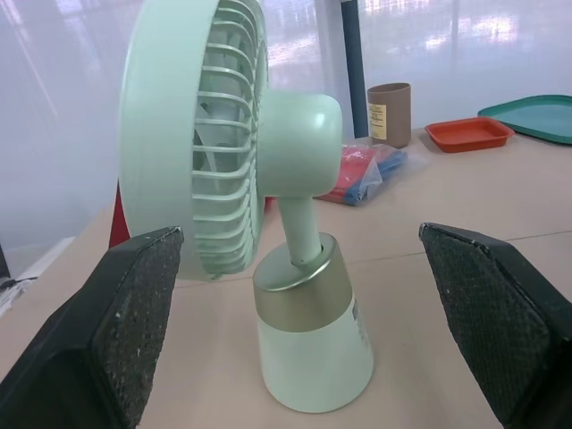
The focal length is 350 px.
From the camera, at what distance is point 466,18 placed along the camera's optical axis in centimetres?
75.3

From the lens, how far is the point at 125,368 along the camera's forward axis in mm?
64

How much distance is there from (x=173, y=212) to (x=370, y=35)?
797 millimetres

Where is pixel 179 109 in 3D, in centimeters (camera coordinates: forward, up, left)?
(10.3, 3.1, 3.2)

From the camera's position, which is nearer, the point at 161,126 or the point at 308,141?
the point at 161,126

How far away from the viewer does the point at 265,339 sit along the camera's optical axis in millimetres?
219

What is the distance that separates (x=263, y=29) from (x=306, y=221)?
0.094 metres

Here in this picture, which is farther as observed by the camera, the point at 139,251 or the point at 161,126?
the point at 161,126

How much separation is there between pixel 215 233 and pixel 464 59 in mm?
856

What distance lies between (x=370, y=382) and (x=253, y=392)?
0.272 feet

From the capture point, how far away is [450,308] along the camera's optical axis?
8.8cm

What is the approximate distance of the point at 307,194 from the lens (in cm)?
17.0

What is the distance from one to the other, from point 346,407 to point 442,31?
80.4cm

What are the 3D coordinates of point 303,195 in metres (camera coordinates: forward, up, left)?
(0.171, 0.009, -0.008)

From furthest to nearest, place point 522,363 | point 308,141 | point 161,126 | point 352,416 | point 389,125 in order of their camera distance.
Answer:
point 389,125, point 352,416, point 308,141, point 161,126, point 522,363

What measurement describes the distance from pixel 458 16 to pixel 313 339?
81.9 centimetres

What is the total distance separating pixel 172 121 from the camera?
103 mm

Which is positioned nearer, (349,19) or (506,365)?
(506,365)

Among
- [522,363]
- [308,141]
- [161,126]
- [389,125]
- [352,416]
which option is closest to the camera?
[522,363]

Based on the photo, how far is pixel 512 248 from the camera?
74 mm

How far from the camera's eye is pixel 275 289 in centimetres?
19.9

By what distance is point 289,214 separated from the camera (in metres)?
0.184

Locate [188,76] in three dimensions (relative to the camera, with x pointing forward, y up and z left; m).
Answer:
(0.104, 0.041, 0.029)
